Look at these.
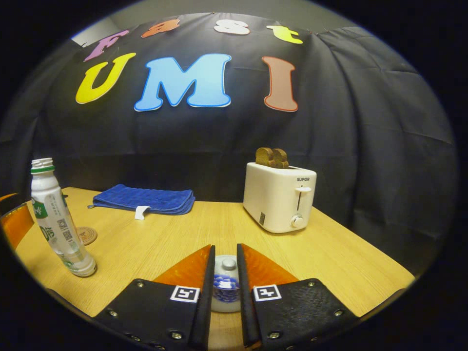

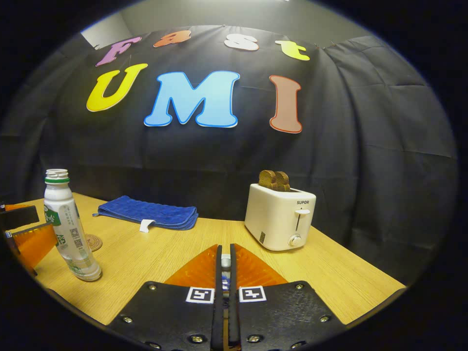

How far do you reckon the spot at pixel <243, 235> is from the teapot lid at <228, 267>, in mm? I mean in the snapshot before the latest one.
215
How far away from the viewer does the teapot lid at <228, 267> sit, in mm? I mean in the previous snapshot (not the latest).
117
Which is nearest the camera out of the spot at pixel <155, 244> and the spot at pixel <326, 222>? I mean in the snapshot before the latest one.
spot at pixel <155, 244>
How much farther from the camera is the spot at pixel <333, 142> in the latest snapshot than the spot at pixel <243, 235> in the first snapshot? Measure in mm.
240
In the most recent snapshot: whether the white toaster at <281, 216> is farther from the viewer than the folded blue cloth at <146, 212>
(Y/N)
N
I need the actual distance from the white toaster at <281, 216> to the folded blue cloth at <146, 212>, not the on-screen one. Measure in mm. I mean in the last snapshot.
408
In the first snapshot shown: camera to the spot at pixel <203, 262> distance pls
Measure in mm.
106
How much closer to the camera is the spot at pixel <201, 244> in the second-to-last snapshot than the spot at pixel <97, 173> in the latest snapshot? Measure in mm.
211
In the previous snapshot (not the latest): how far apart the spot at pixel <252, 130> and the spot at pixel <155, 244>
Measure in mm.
487
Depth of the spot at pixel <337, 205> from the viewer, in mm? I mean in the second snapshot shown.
535
